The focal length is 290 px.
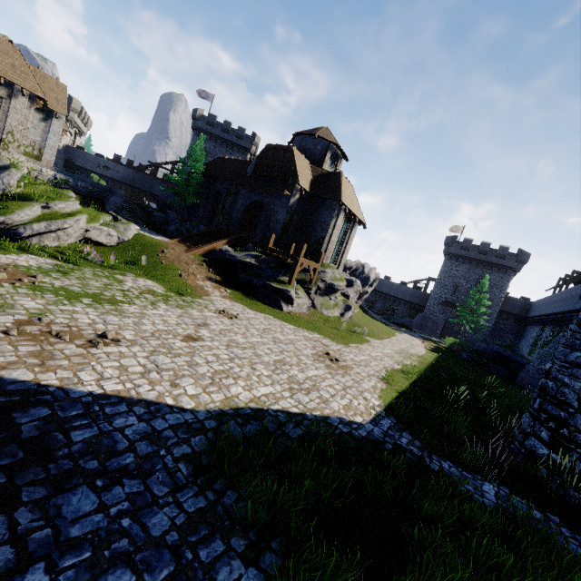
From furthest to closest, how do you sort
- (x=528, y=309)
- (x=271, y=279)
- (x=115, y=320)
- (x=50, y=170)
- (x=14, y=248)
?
(x=528, y=309) > (x=50, y=170) > (x=271, y=279) > (x=14, y=248) > (x=115, y=320)

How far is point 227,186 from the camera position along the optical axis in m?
33.5

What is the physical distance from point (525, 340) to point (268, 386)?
4788 centimetres

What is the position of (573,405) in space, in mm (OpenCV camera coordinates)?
(8533, 3465, 8766)

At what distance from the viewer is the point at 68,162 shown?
155 feet

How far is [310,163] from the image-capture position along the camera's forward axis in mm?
28125

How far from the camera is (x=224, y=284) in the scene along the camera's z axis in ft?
65.0

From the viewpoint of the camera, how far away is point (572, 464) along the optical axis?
8.20 metres

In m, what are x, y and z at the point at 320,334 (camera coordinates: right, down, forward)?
(1.78, 2.58, 17.00)

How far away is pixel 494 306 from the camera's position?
45.7 m

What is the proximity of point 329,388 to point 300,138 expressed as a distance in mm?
27101

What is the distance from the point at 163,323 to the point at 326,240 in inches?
750

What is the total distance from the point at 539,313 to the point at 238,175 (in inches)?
1600

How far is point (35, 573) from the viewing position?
282cm

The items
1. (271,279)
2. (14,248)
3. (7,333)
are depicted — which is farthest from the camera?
(271,279)

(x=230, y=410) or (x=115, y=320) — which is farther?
(x=115, y=320)

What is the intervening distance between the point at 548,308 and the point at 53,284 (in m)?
44.1

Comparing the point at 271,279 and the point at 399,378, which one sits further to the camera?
the point at 271,279

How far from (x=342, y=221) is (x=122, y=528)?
1062 inches

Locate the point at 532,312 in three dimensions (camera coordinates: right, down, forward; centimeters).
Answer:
(3448, 317, 4141)

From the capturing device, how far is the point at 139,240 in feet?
63.7

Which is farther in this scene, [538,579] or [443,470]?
[443,470]

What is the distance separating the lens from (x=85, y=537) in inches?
128
